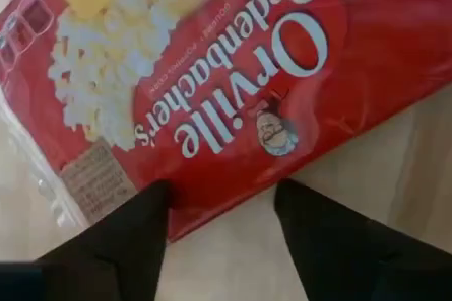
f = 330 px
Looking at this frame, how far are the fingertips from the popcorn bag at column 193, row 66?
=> 4.3 centimeters.
